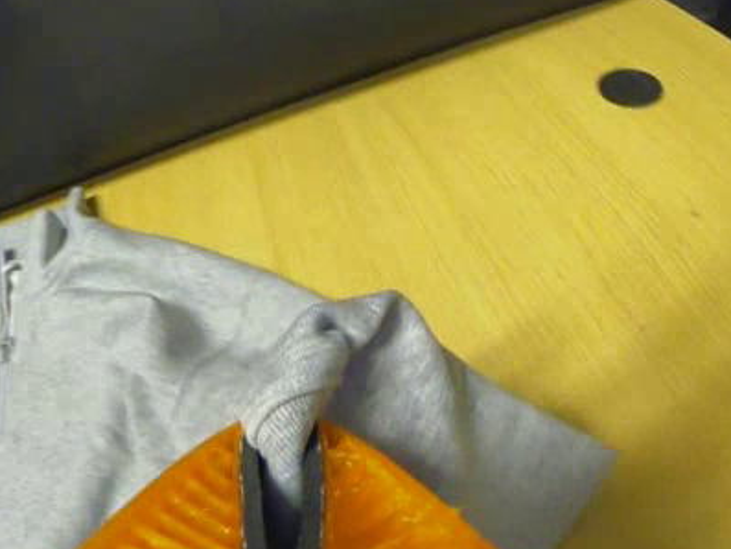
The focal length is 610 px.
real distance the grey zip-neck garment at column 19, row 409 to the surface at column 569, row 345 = 13.7 inches
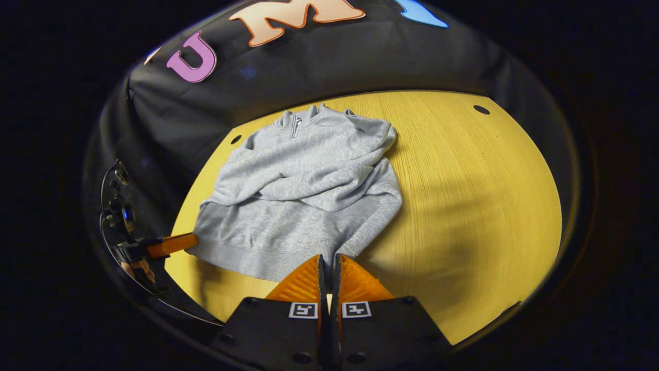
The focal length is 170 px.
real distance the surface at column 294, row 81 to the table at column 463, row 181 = 20.5 inches
